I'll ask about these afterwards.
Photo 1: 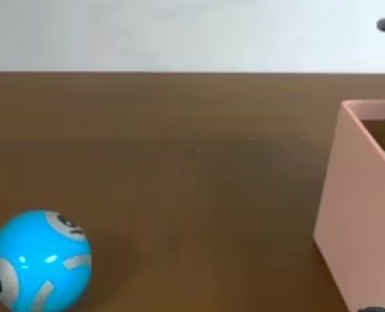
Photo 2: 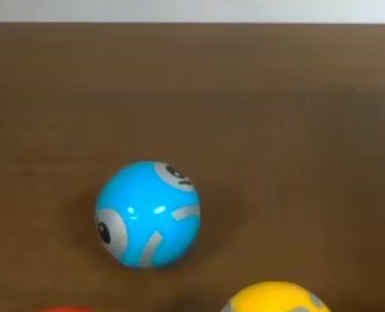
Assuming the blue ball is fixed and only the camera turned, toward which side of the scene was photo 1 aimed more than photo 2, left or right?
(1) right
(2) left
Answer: 1
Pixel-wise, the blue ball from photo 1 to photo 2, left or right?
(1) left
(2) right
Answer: 2
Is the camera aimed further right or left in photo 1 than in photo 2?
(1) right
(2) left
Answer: 1
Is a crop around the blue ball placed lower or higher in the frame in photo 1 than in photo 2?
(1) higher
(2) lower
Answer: 2
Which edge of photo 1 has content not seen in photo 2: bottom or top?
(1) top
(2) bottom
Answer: 1
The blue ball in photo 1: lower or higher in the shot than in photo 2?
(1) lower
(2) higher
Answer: 1
